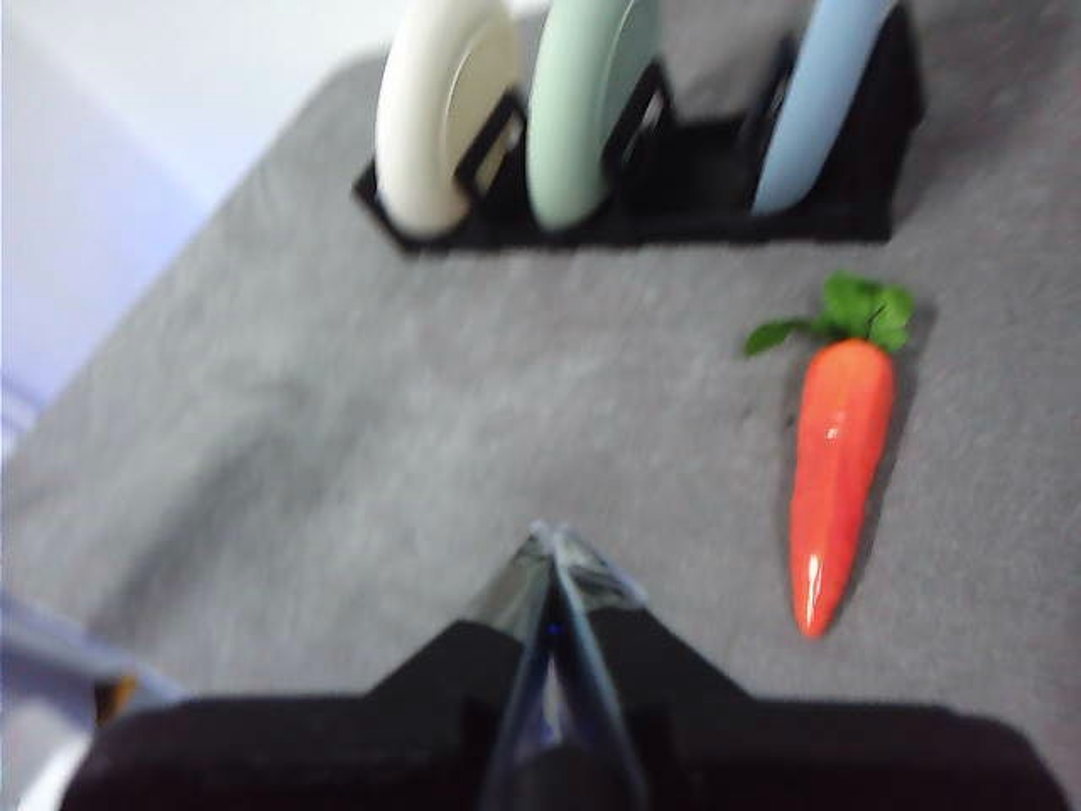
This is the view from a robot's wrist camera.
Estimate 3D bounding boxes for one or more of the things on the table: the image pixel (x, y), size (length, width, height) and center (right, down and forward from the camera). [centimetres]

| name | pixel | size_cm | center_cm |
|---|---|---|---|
| orange toy carrot | [848, 392] | [17.0, 6.0, 3.8] | [12.9, 1.8, 35.8] |

